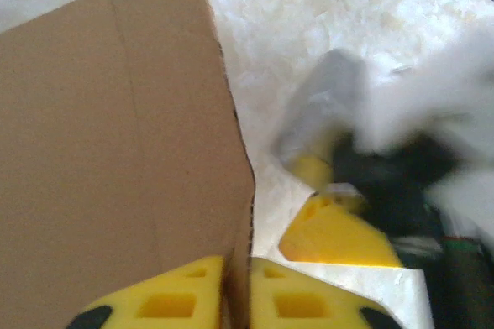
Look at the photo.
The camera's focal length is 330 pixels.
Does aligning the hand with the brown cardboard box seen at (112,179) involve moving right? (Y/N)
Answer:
N
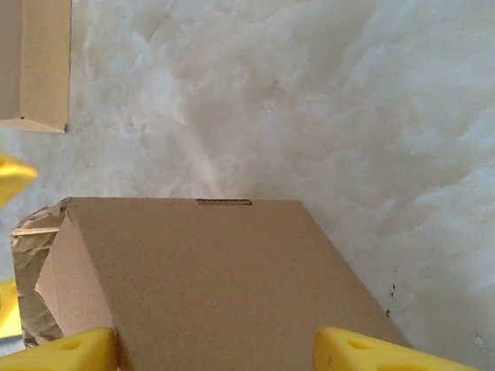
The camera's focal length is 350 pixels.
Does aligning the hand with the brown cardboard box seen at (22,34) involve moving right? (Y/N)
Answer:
N
